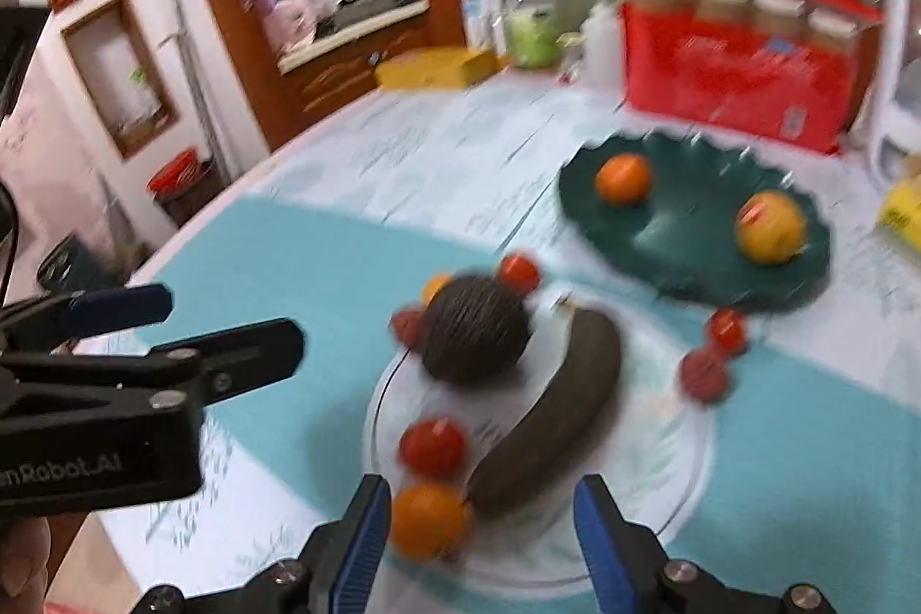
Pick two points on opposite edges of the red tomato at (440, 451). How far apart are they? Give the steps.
Real size ≈ 3.7 cm
Edge pixels: (397, 451), (468, 451)
Size in pixels = 468 − 397 = 71 px
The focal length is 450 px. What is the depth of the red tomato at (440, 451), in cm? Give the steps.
Depth = focal length × real size / size in pixels = 450 × 3.7 / 71 = 23.5 cm
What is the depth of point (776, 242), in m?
0.261
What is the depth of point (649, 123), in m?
0.451
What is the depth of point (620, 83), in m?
0.524
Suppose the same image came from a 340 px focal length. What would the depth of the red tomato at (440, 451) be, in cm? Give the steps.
Depth = focal length × real size / size in pixels = 340 × 3.7 / 71 = 17.7 cm
